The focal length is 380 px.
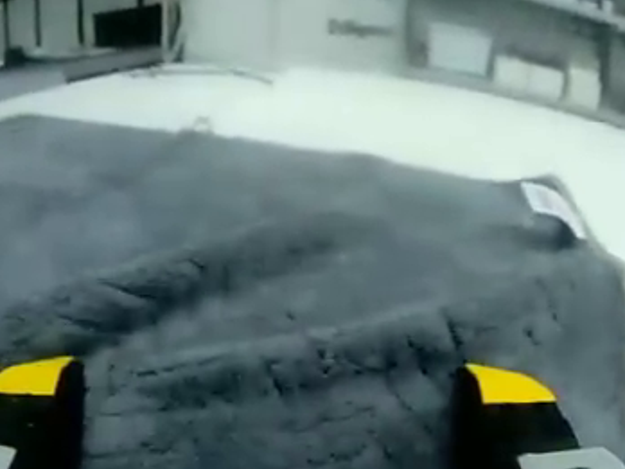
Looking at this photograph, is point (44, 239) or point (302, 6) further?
point (302, 6)

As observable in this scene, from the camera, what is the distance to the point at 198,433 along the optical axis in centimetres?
9.0

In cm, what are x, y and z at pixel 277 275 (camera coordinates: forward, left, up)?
(15.9, 1.4, -1.7)

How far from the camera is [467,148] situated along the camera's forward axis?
40.4cm

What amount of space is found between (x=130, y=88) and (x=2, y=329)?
2.289ft

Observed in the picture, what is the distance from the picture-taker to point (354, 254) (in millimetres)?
175

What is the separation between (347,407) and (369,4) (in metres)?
2.769

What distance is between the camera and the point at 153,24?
277.2cm

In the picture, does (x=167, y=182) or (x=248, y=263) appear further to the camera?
(x=167, y=182)

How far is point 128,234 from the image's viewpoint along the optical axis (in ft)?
0.625

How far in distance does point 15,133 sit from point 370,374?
19.10 inches

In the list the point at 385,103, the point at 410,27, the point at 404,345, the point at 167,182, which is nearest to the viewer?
the point at 404,345

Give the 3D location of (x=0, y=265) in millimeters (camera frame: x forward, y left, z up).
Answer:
(148, 158, -21)

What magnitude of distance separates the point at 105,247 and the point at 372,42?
8.794ft

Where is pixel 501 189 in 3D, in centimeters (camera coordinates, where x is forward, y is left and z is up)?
(24.6, -13.5, 2.8)

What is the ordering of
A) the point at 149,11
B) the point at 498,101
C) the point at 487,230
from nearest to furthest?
the point at 487,230, the point at 498,101, the point at 149,11

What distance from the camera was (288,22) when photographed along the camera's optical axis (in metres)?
2.497

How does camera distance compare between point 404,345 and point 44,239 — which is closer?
point 404,345

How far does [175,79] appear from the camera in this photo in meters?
0.785

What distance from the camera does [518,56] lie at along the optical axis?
7.079ft

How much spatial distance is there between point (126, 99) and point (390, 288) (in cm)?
58.8

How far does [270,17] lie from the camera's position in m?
2.383

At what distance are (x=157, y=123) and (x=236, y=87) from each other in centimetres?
31.1
